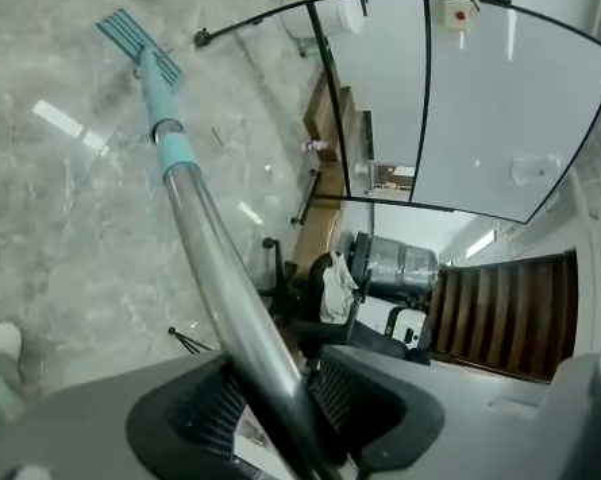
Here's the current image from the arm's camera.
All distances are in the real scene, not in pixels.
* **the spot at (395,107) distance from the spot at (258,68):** 1.87 meters
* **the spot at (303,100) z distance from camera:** 1.46 meters
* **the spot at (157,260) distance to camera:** 0.62 meters
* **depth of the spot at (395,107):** 2.08 meters
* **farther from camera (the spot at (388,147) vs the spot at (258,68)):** the spot at (388,147)
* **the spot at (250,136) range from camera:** 0.99 meters
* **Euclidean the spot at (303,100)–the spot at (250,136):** 0.80 meters
